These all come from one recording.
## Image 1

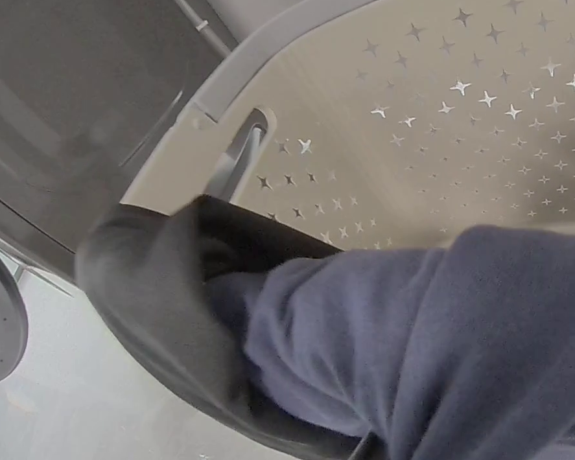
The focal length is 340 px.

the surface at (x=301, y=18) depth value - 251 mm
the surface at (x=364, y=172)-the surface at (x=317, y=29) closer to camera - the surface at (x=317, y=29)
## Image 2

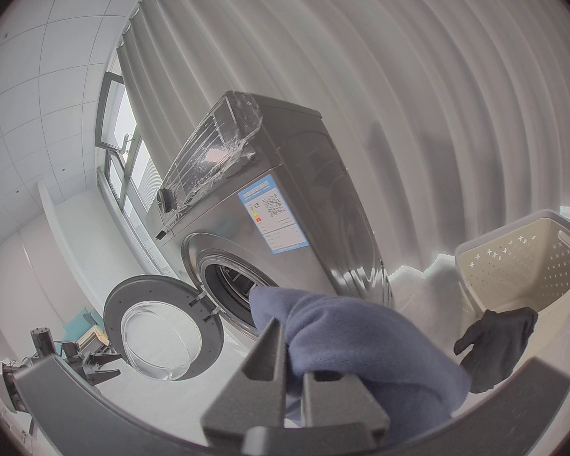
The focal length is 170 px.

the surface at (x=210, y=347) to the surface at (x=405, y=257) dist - 965 mm
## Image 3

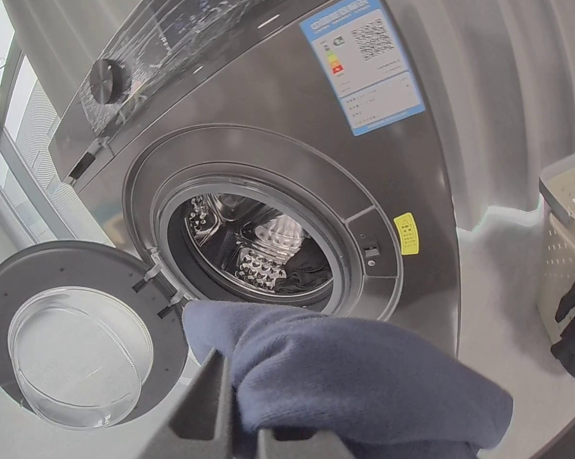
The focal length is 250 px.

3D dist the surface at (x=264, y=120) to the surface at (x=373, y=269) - 221 mm
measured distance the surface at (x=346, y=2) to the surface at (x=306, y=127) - 114 mm
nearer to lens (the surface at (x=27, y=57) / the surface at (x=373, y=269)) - the surface at (x=373, y=269)
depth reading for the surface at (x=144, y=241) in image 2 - 2723 mm
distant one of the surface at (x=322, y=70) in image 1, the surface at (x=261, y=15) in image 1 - the surface at (x=261, y=15) in image 1
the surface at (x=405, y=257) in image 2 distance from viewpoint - 770 mm
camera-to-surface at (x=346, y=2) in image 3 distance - 154 mm
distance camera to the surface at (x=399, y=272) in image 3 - 306 mm
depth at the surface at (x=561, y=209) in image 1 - 293 mm
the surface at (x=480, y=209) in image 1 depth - 349 mm
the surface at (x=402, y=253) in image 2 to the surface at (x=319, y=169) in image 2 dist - 737 mm
